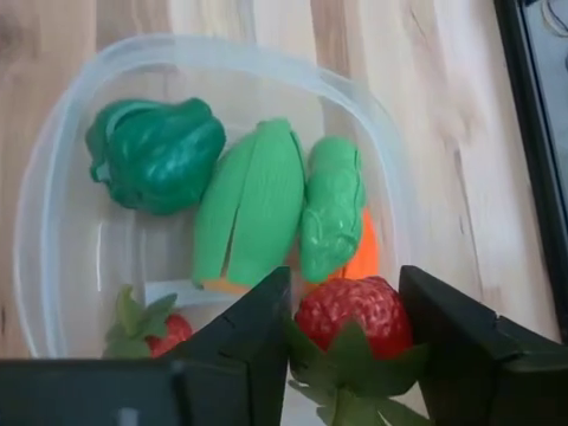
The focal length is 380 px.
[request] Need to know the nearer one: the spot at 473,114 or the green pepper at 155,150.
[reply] the green pepper at 155,150
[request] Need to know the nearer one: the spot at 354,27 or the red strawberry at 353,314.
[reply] the red strawberry at 353,314
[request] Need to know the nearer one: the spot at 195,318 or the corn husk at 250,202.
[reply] the corn husk at 250,202
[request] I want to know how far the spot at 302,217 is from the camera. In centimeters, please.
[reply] roughly 17.5 cm
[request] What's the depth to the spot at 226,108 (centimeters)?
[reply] roughly 22.3 cm
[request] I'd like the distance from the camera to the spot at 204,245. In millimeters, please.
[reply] roughly 157 mm
